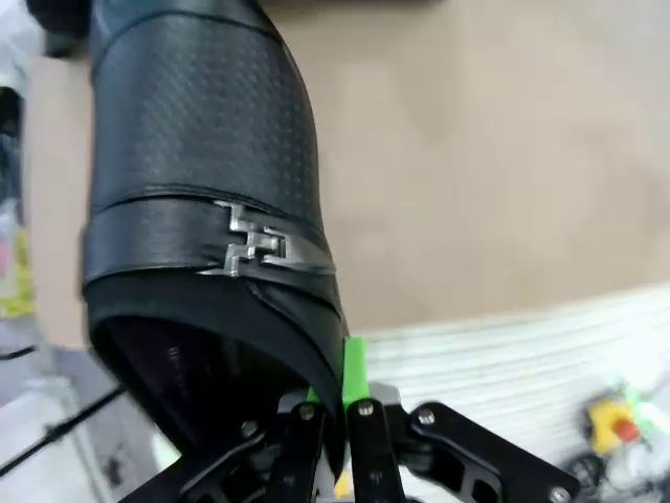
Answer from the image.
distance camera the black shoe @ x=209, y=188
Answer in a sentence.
The black shoe @ x=209, y=188 is at a depth of 10.2 cm.
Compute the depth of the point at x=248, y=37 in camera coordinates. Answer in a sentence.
From the lens, the point at x=248, y=37 is about 11.9 cm away.
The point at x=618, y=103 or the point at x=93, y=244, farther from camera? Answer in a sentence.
In terms of distance to the camera, between the point at x=618, y=103 and the point at x=93, y=244 the larger belongs to the point at x=618, y=103.
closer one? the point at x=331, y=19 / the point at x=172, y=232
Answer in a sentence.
Between the point at x=331, y=19 and the point at x=172, y=232, the one closer to the camera is the point at x=172, y=232.
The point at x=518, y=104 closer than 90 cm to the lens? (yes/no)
yes
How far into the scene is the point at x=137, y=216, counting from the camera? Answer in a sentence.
The distance from the camera to the point at x=137, y=216 comes out to 9.4 cm.
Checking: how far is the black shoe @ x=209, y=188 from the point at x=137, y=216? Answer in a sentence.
Going straight from the black shoe @ x=209, y=188 to the point at x=137, y=216 covers 2.2 cm.
